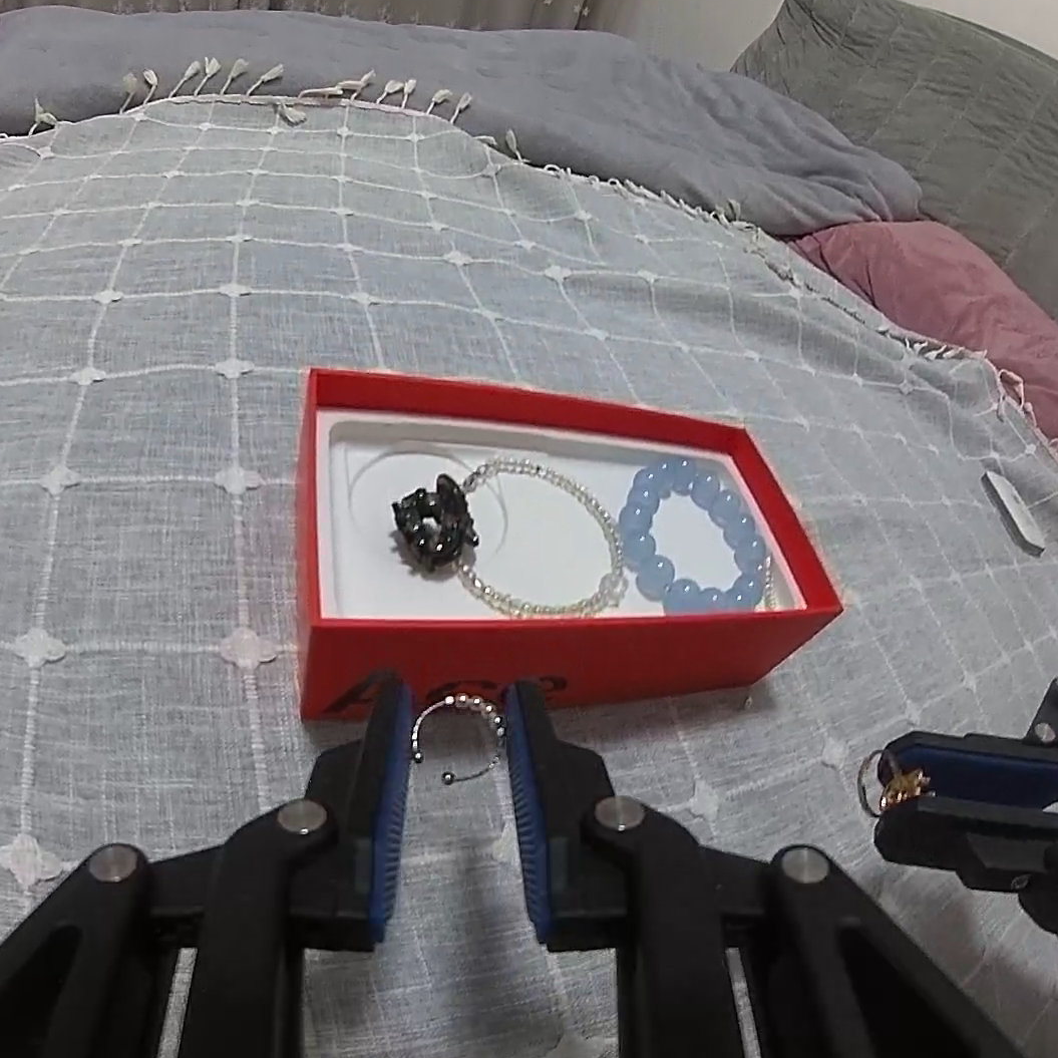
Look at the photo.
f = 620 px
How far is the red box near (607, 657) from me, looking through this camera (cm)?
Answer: about 17.1 cm
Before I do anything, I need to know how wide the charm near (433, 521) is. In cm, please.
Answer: about 2.1 cm
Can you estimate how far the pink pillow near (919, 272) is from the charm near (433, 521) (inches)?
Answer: about 34.0 in
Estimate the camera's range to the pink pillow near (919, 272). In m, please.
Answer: about 0.613 m
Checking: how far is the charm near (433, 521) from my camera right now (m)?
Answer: about 0.176 m
